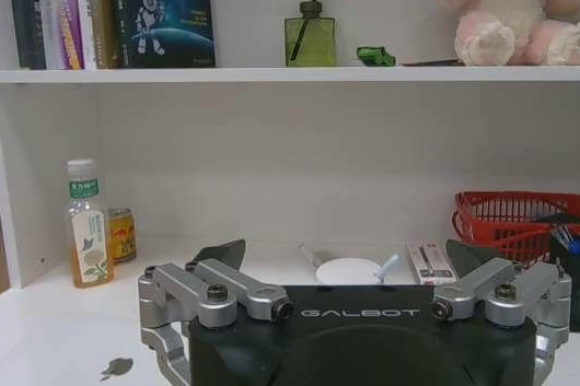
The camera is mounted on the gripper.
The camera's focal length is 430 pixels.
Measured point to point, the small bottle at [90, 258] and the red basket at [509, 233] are 653mm apart.
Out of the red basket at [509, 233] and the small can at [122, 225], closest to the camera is the red basket.
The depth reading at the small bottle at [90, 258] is 678mm.
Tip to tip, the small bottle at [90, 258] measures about 205mm.
